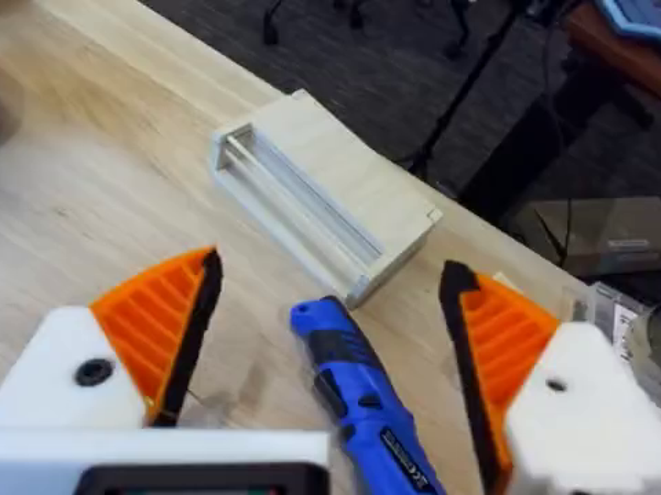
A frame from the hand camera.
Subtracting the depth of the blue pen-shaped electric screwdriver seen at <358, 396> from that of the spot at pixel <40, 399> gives -21.2cm.
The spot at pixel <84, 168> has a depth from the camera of 42.7cm.
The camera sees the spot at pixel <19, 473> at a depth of 12.1cm.
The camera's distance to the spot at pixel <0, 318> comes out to 34.4cm.
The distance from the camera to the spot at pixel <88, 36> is 51.4cm.
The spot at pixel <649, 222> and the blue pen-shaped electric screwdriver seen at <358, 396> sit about 194.3cm from each other.
